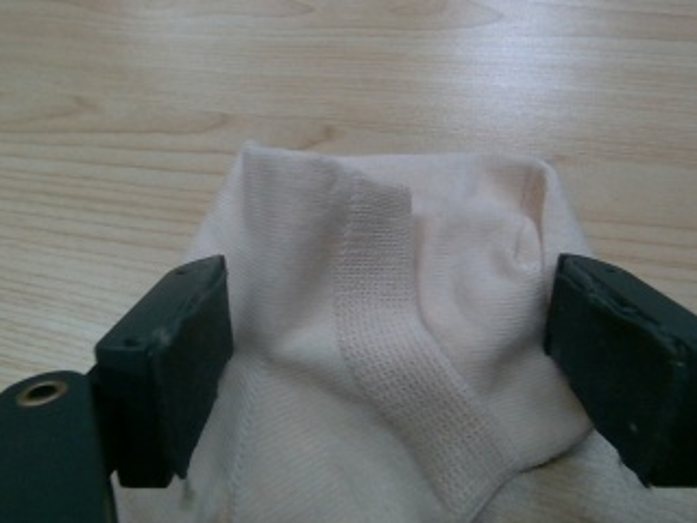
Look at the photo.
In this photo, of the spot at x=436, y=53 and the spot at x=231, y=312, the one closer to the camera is the spot at x=231, y=312.
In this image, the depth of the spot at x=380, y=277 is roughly 9.1 cm.
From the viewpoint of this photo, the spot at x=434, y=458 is 7.9 cm away.
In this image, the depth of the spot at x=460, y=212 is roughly 10.2 cm.
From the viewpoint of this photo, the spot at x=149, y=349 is 6.2 cm away.
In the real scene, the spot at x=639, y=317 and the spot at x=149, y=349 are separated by 6.9 cm, point to point.
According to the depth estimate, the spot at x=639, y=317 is 6.9 cm from the camera.
